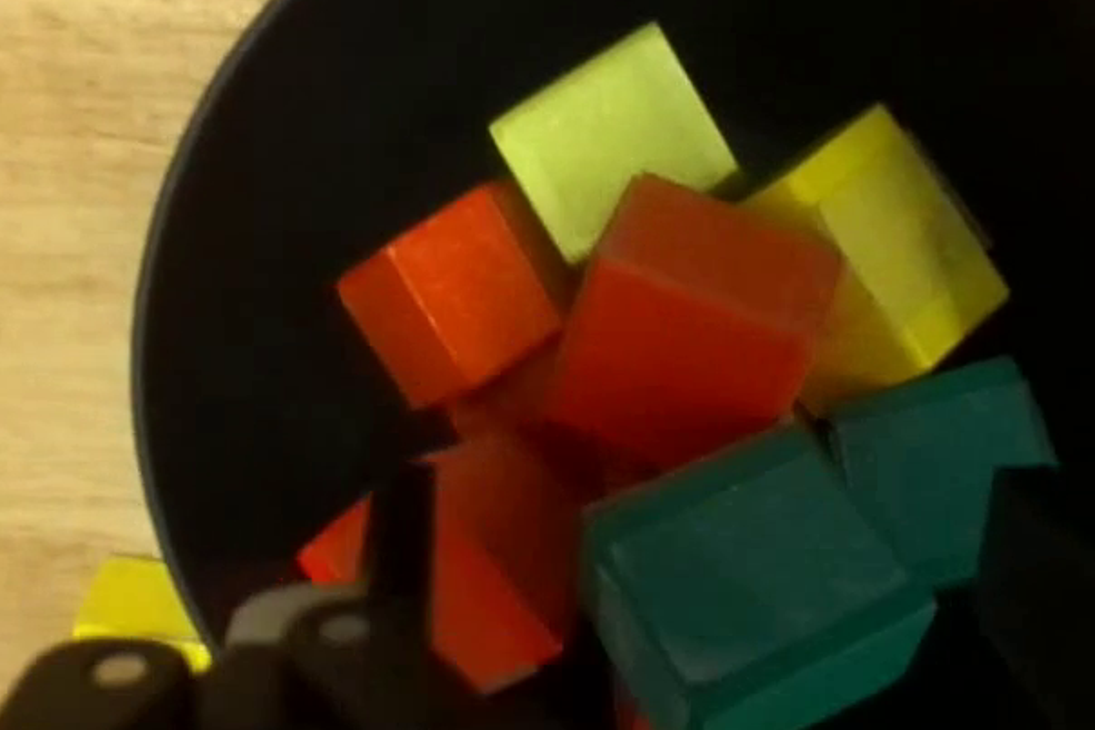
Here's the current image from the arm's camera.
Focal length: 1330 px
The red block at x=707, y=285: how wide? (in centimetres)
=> I'd put it at 3.6 centimetres.
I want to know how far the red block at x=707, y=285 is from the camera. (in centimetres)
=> 20.1 centimetres.
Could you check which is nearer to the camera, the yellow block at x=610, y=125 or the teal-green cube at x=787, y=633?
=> The teal-green cube, it seems.
